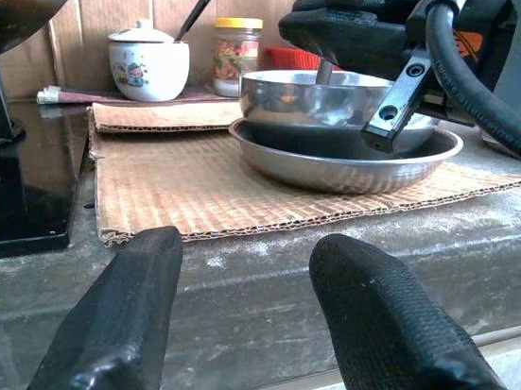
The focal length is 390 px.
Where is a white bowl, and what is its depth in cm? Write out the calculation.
Position in the image: (149, 72)
Edge pixels: (111, 71), (188, 72)
Apparent span = √((188 - 111)² + (72 - 71)²) = 77 px
Actual span ≈ 11.0 cm
Distance = focal length × actual span / apparent span = 390 × 11.0 / 77 = 55.7 cm
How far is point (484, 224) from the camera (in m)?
0.22
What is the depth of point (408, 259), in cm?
19.8
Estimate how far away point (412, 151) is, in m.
0.26
